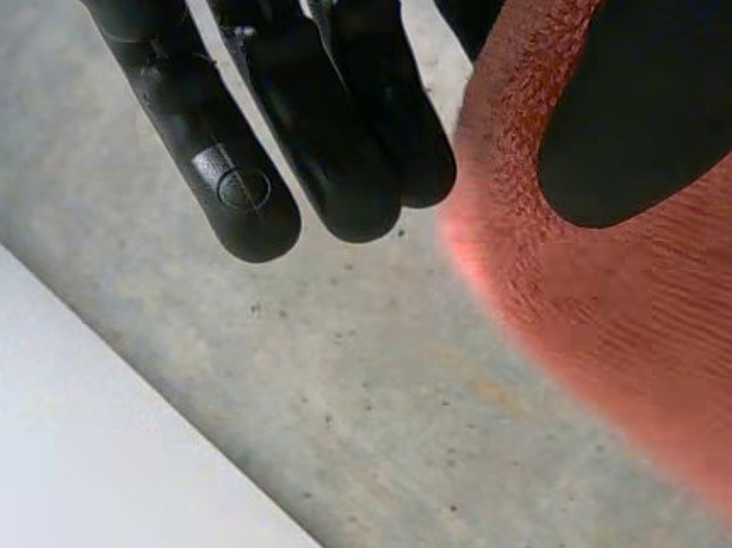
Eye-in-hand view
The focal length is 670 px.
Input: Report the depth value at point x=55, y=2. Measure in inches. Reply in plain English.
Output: The camera is 35.0 inches from point x=55, y=2.
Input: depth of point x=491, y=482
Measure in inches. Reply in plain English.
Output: Estimated at 22.8 inches.
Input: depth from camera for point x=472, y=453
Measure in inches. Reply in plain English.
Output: 23.2 inches.
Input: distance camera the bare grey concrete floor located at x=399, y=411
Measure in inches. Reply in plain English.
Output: Somewhere near 24.7 inches.
